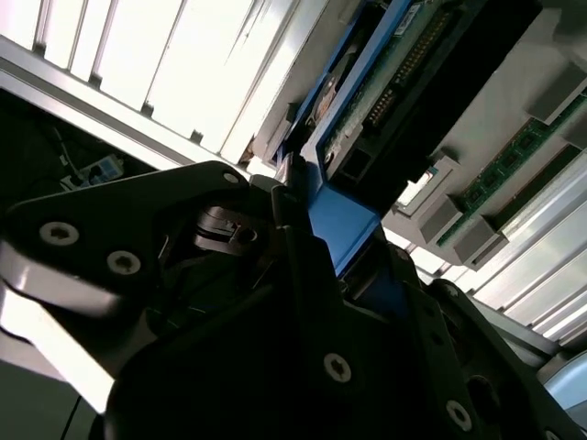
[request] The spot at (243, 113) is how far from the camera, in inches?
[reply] 10.4 inches
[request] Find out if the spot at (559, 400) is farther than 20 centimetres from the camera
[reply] Yes
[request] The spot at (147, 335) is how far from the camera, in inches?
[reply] 2.6 inches
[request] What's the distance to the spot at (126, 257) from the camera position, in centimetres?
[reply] 6.9 centimetres
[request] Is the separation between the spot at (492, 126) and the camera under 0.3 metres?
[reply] Yes
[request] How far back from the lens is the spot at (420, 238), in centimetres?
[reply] 30.2 centimetres
